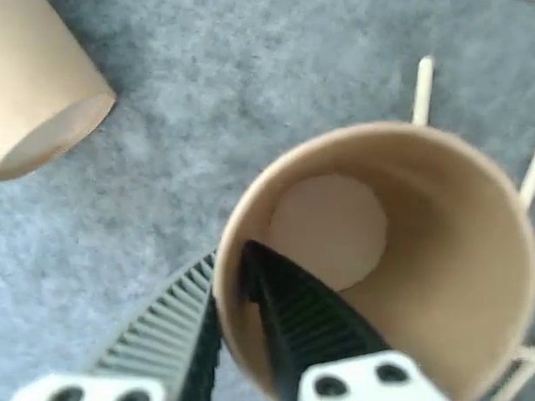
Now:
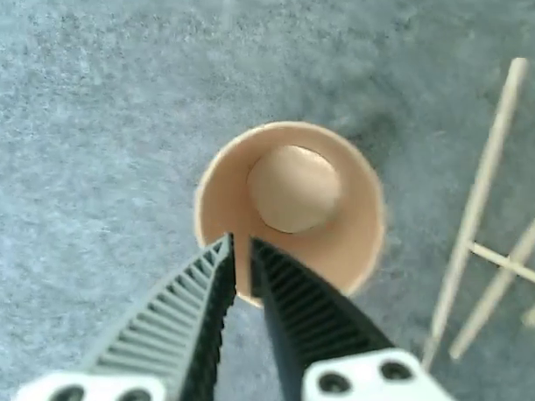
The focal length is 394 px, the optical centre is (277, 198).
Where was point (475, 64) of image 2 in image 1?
[371, 76]
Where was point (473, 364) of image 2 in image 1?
out of view
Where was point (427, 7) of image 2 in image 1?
[299, 15]
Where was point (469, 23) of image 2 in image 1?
[354, 27]
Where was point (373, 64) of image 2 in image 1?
[244, 92]
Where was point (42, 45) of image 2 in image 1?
out of view
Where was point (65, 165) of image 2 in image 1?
out of view
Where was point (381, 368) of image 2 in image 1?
on the gripper
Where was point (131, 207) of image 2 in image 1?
out of view
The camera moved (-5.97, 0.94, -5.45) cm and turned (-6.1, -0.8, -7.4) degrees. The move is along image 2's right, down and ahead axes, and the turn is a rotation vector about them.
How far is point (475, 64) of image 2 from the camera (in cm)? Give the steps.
Match in image 1: (371, 76)
Lens distortion: small
Without the rotation = (371, 76) rotated by (6.1, 0.8, 7.4) degrees = (399, 42)
Shift in x = 399 - 475 = -76 px
Pixels from centre = 399 - 277 = 122 px
Depth = (focal length · move right - pixels from centre · move ahead) / shift = (394 · (-5.97) - 122 · (-5.45)) / (-76) = (-2352.18 - (-664.9)) / (-76) = -1687.28 / (-76) = 22.2 cm
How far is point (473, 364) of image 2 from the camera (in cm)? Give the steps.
Match in image 1: out of view, so can't triangulate
Estimated depth ≈ 25.0 cm
